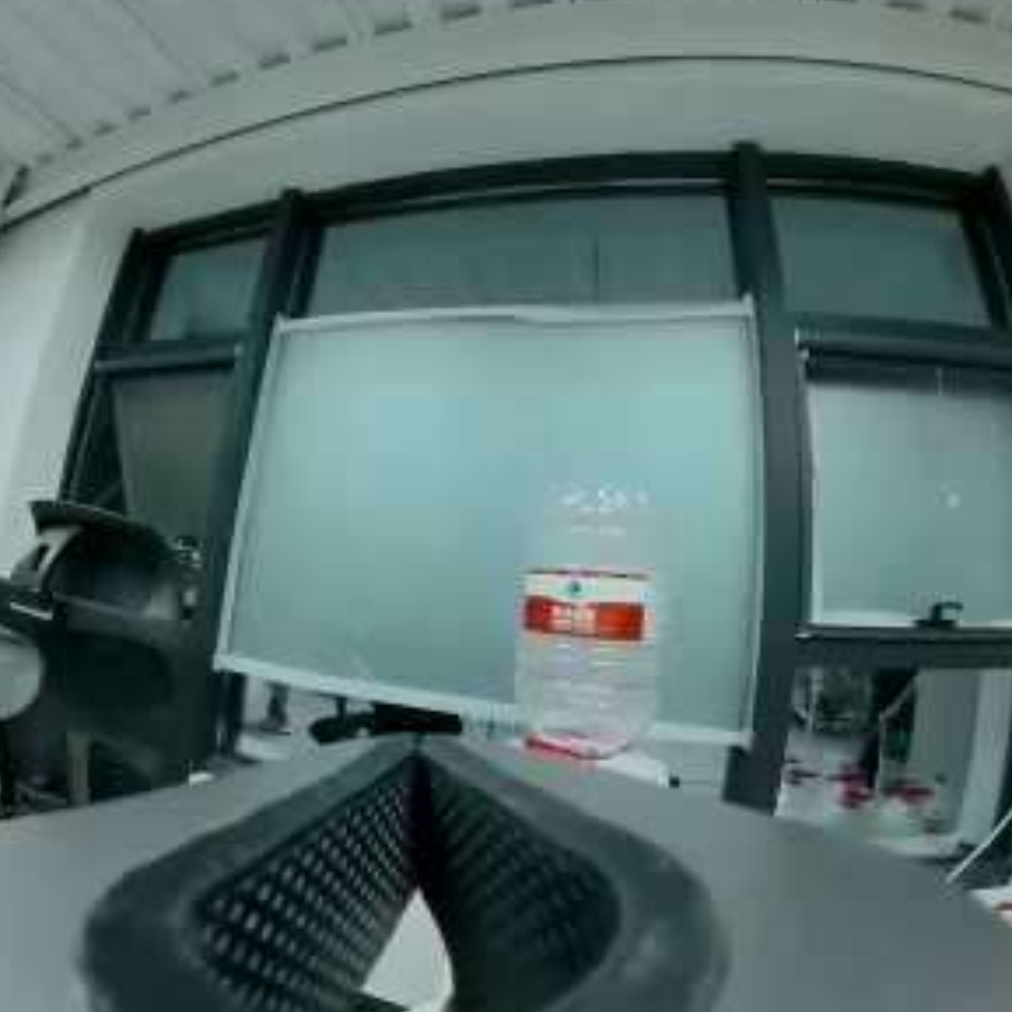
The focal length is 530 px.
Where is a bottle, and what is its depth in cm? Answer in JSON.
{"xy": [590, 642], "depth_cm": 72.3}
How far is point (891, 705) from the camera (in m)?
1.362
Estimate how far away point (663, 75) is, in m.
1.236
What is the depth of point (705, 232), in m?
1.504
